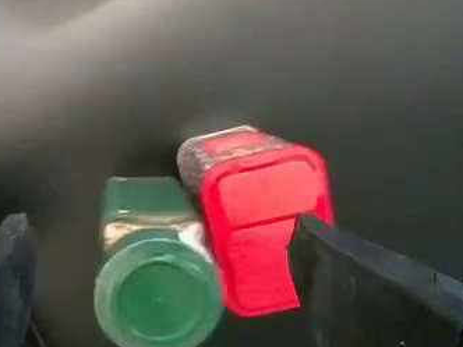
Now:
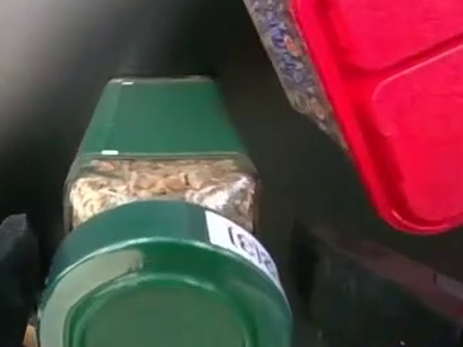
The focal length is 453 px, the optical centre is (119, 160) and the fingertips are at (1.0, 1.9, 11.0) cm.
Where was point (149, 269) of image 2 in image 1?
[157, 254]
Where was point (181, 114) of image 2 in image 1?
[159, 194]
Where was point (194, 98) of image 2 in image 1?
[165, 187]
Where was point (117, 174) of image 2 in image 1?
[131, 220]
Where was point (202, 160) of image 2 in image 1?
[173, 215]
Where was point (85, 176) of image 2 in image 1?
[114, 222]
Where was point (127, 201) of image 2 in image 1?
[139, 228]
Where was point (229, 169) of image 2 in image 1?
[187, 219]
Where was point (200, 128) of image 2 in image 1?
[170, 201]
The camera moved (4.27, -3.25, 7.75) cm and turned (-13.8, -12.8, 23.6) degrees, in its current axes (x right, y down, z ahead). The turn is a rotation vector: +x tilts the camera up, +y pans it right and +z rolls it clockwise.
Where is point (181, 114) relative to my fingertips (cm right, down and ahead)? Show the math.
In image 1: (159, 194)
Lens distortion: small
With the camera's turn undone = (159, 194) rotated by (13.8, 12.8, -23.6) degrees = (252, 44)
Shift in x = 252 - 181 = 71 px
Pixels from centre = 252 - 119 = 133 px
Depth = (focal length * move right - pixels from centre * move ahead) / shift = (453 * 4.27 - 133 * 7.75) / 71 = (1934.31 - 1030.75) / 71 = 903.56 / 71 = 12.7 cm
Right of the camera = (x - centre x) * depth / focal length = (181 - 119) * 12.7 / 453 = 1.7 cm
Down from the camera = (y - centre y) * depth / focal length = (114 - 160) * 12.7 / 453 = -1.3 cm
Offset = (right, down, depth) - fingertips = (1.7, -1.3, 12.7) - (1.0, 1.9, 11.0) = (0.7, -3.2, 1.7) cm
Would the fingertips close on that exact spot? no
